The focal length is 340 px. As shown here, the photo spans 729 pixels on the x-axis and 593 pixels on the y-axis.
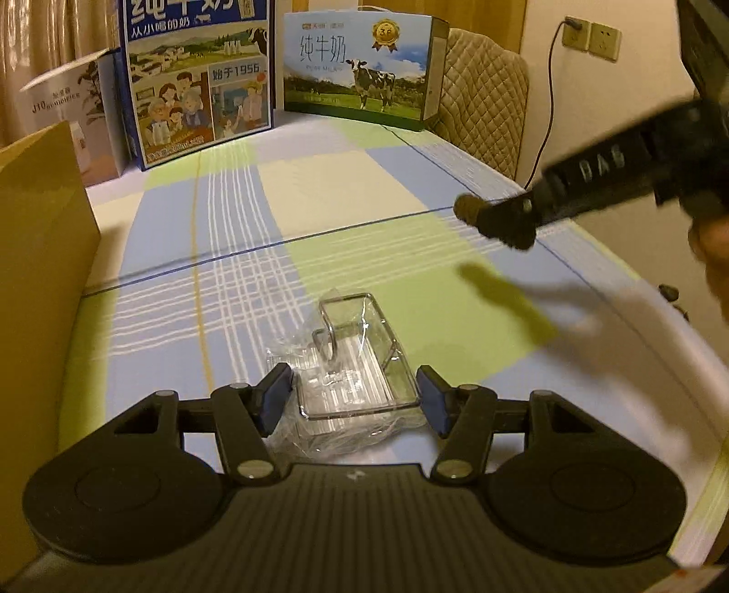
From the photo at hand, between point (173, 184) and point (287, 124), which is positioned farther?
point (287, 124)

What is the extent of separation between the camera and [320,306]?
0.725 feet

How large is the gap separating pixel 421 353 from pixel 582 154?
14.0 cm

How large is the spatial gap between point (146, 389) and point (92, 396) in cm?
4.1

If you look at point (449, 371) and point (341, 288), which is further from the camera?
point (341, 288)

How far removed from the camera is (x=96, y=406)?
150 millimetres

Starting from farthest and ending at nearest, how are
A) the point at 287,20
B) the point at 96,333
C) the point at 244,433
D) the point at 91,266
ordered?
the point at 287,20 → the point at 91,266 → the point at 96,333 → the point at 244,433

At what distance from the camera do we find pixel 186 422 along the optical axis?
0.088 m

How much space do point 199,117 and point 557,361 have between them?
50.6 centimetres

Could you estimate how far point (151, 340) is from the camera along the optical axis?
192 millimetres

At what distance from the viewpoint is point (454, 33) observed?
58.9 centimetres

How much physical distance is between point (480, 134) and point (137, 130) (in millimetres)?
766

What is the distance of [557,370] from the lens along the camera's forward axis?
187 mm

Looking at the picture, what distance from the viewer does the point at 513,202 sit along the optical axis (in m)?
0.164

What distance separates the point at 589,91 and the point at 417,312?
0.825 metres

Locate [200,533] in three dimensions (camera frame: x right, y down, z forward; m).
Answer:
(-0.025, 0.040, 0.040)

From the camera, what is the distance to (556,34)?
567 mm

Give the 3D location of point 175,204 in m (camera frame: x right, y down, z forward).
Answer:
(-0.193, -0.091, 0.321)

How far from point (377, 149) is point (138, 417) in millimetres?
442

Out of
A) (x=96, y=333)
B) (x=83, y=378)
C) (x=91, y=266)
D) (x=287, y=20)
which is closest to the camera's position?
(x=83, y=378)

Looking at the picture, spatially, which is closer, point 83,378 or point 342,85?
point 83,378

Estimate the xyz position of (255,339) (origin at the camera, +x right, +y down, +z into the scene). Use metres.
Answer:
(-0.061, 0.031, 0.201)

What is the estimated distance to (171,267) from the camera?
24.7cm
